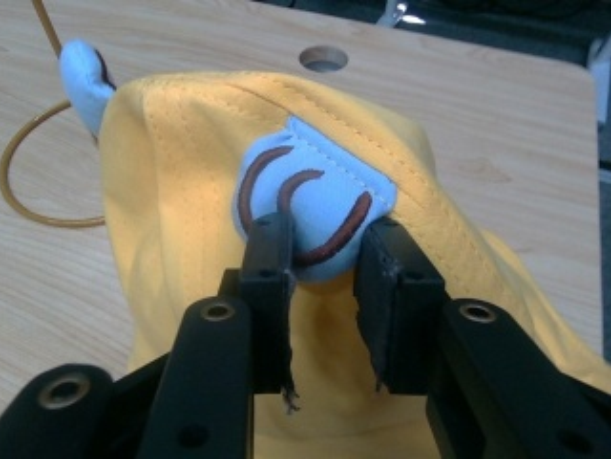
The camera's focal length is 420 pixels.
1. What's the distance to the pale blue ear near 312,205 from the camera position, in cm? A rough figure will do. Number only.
11
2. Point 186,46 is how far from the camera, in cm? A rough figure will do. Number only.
43
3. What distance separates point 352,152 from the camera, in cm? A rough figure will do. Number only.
12
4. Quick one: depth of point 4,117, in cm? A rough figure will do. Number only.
35
